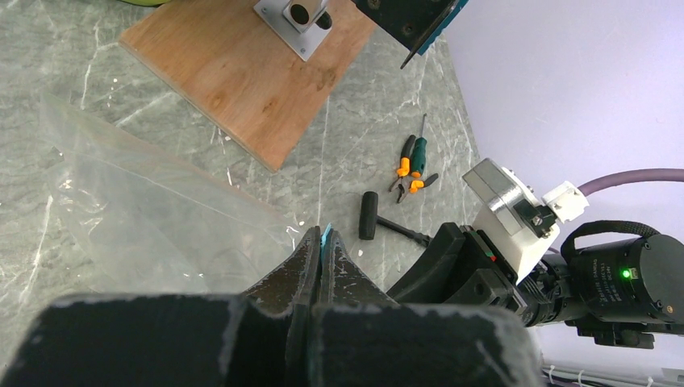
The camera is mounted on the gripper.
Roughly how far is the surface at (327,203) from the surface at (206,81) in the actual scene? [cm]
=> 22 cm
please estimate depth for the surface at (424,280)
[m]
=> 0.27 m
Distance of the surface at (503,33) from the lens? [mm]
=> 739 mm
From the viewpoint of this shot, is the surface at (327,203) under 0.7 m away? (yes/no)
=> yes
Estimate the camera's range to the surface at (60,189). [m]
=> 0.31 m
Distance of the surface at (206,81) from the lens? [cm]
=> 41 cm
